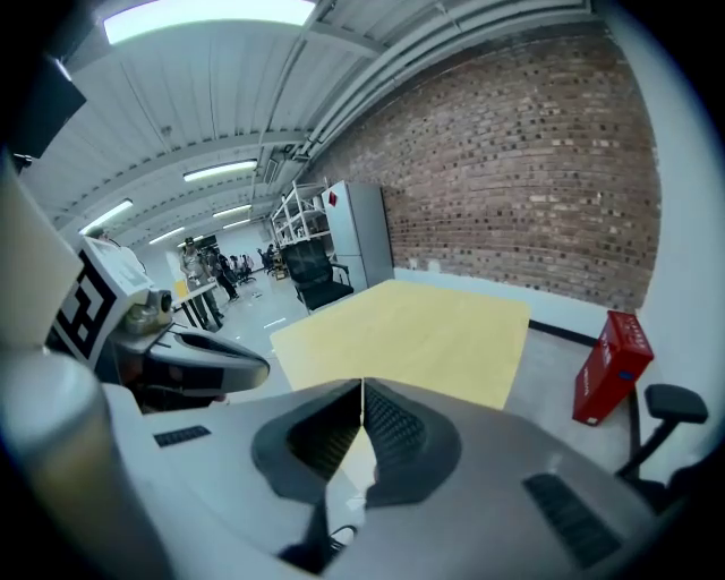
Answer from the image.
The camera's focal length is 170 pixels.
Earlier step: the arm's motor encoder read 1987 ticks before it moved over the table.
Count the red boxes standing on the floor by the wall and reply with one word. One
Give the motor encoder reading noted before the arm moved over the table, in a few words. 1987 ticks
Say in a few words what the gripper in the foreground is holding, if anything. Nothing
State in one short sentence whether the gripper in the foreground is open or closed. The gripper is closed, with its fingertips together.
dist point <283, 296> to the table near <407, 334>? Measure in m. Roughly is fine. 3.3
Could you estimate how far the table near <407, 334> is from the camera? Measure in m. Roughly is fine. 0.4
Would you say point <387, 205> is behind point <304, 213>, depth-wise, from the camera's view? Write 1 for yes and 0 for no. 0
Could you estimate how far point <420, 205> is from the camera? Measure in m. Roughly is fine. 1.6
